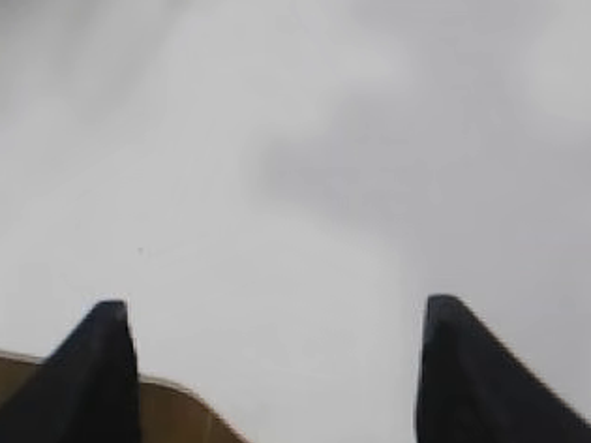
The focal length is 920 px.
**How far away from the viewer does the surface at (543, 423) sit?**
About 8.9 cm.

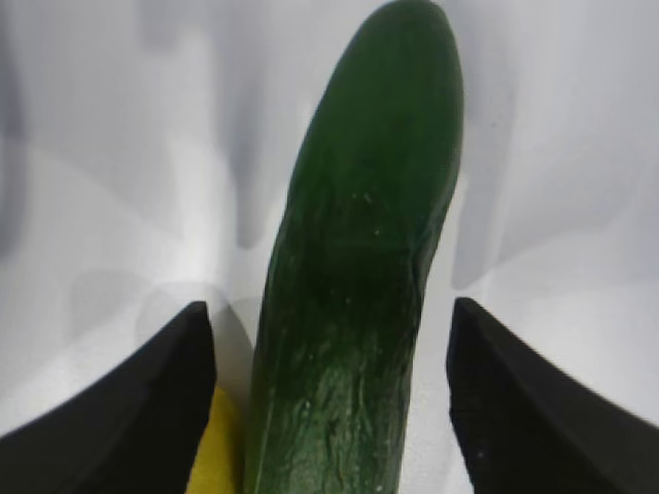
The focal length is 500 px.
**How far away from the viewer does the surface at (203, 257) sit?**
About 15.5 cm.

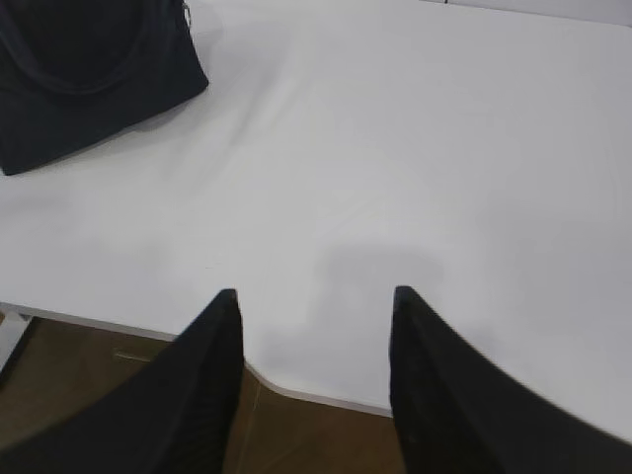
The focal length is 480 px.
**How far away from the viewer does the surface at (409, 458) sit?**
About 10.2 cm.

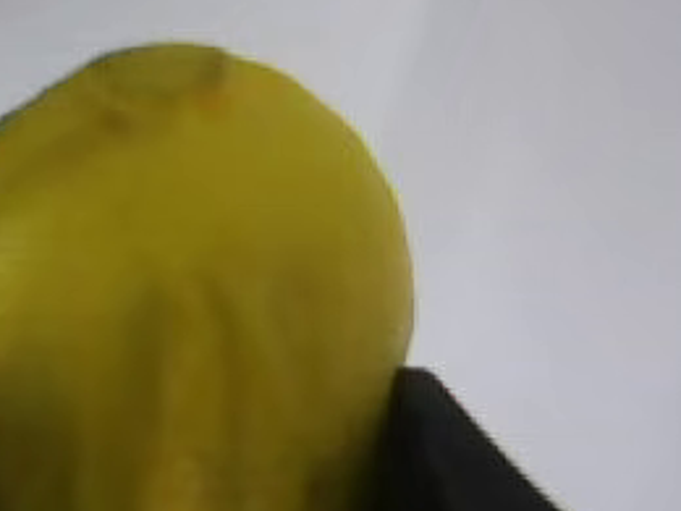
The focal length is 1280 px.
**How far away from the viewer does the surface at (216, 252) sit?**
About 9.9 cm.

